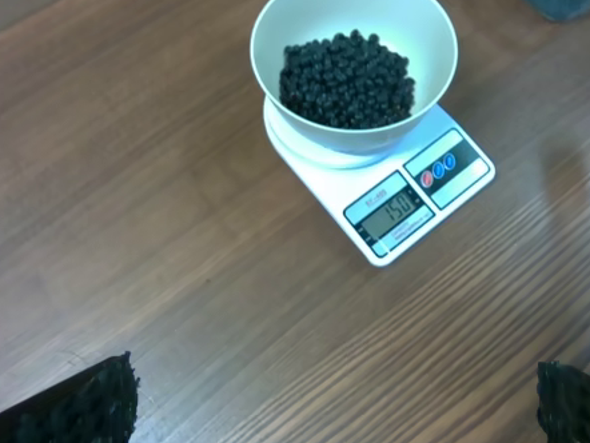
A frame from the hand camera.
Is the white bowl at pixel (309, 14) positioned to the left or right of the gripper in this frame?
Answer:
Left, as far as I can tell.
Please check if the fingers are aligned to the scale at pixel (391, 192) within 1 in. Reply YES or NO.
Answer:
NO
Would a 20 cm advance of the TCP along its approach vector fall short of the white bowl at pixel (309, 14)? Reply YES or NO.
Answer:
YES
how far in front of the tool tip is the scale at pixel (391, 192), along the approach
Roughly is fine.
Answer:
30 cm.
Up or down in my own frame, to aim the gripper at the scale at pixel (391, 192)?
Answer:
Shift down.
